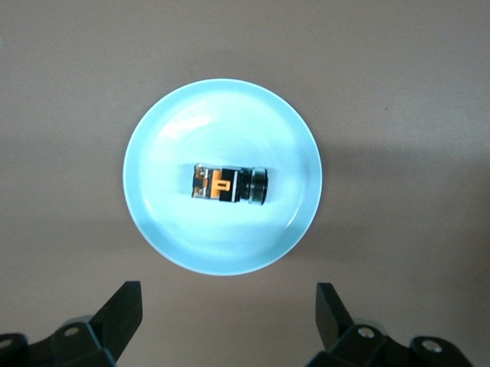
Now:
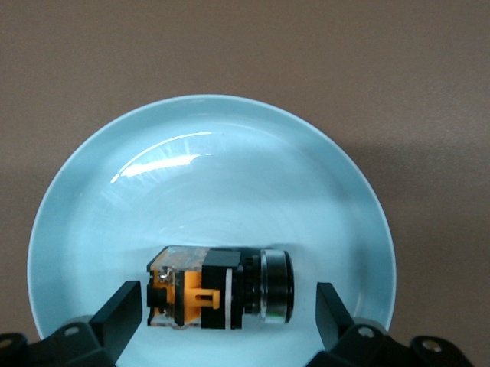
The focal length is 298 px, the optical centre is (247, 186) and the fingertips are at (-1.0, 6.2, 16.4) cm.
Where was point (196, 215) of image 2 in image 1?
[217, 146]
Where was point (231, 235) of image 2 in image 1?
[236, 159]
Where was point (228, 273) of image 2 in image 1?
[235, 173]
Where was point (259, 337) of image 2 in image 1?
[248, 208]
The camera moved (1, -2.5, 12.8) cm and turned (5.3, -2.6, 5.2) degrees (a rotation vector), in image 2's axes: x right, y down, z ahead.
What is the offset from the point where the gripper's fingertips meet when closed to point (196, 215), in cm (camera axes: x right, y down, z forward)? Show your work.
Match in image 1: (217, 146)
Lens distortion: small
Corrected for the turn = (217, 146) rotated by (-5.3, 2.6, -5.2) degrees = (229, 176)
Shift in y = 176 - 215 = -39 px
Pixels from centre = 176 - 186 = -10 px
Depth = (focal length * move down - pixels from centre * move ahead) / shift = (298 * (-2.5) - (-10) * 12.8) / (-39) = (-745 - (-128)) / (-39) = -617 / (-39) = 15.8 cm
Right of the camera = (x - centre x) * depth / focal length = (196 - 247) * 15.8 / 298 = -2.7 cm
Down from the camera = (y - centre y) * depth / focal length = (215 - 186) * 15.8 / 298 = 1.5 cm
Offset = (right, down, depth) - fingertips = (-2.7, 1.5, 15.8) - (-1.0, 6.2, 16.4) = (-1.7, -4.7, -0.6) cm
Would closing now pinch that exact spot? no
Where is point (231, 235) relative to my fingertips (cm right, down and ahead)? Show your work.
Match in image 1: (236, 159)
Lens distortion: small
Corrected for the turn = (236, 159) rotated by (-5.3, 2.6, -5.2) degrees = (248, 187)
Shift in y = 187 - 235 = -48 px
Pixels from centre = 187 - 186 = 1 px
Depth = (focal length * move down - pixels from centre * move ahead) / shift = (298 * (-2.5) - 1 * 12.8) / (-48) = (-745 - 12.8) / (-48) = -757.8 / (-48) = 15.8 cm
Right of the camera = (x - centre x) * depth / focal length = (231 - 247) * 15.8 / 298 = -0.8 cm
Down from the camera = (y - centre y) * depth / focal length = (235 - 186) * 15.8 / 298 = 2.6 cm
Offset = (right, down, depth) - fingertips = (-0.8, 2.6, 15.8) - (-1.0, 6.2, 16.4) = (0.2, -3.6, -0.6) cm
Would closing now pinch that exact spot? no
